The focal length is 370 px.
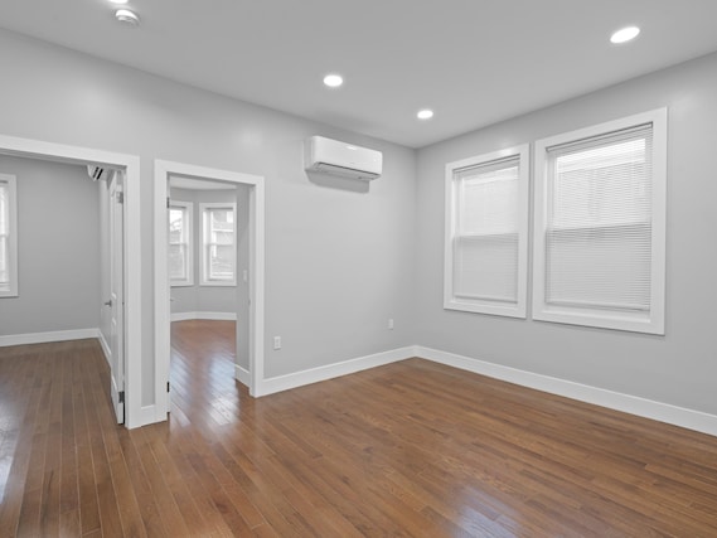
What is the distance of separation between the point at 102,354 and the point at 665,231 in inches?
259

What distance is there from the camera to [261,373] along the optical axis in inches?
141

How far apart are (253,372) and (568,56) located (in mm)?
3788

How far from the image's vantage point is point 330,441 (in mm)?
2718

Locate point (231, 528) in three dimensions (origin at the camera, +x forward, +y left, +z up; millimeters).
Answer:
(1806, 642, -1303)

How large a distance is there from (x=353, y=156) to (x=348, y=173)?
0.62 feet

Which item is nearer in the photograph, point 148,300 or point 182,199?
point 148,300

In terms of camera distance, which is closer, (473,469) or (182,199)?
(473,469)

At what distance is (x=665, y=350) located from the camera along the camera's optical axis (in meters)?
3.11

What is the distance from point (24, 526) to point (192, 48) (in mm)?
3078

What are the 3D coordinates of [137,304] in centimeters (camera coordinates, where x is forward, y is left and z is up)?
(287, 178, -28)

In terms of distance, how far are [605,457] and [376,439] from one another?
156 centimetres

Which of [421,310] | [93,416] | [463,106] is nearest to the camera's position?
[93,416]

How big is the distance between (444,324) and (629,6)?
3438 millimetres

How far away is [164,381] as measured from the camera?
2.99 metres

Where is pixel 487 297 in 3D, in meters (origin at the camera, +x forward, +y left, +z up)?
(4.40, -1.51, -0.34)

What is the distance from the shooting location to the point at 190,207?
7.80 meters

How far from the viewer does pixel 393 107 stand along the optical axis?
3744 mm

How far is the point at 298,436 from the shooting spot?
109 inches

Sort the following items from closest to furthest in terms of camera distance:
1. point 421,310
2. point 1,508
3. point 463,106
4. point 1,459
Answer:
point 1,508
point 1,459
point 463,106
point 421,310

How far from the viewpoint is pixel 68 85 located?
8.42 feet

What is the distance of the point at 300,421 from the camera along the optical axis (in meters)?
3.04

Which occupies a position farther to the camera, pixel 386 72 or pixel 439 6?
pixel 386 72
